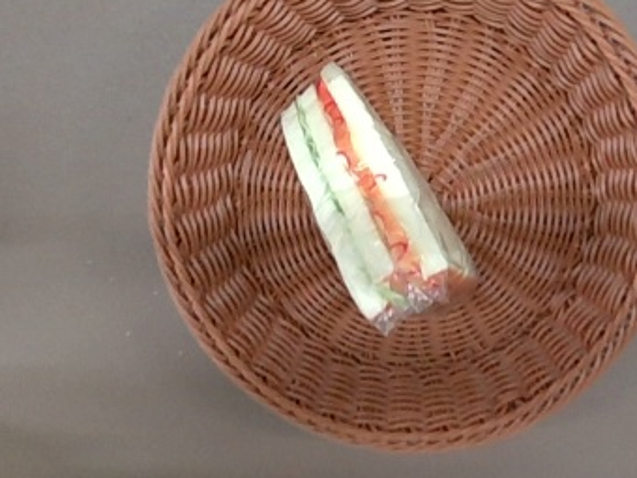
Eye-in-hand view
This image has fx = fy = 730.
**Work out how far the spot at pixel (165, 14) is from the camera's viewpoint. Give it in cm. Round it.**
46 cm.

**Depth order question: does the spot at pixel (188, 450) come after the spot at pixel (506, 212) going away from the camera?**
Yes.

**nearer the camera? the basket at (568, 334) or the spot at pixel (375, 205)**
The spot at pixel (375, 205).

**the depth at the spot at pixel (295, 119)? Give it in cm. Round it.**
42 cm.

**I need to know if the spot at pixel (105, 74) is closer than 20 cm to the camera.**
No.

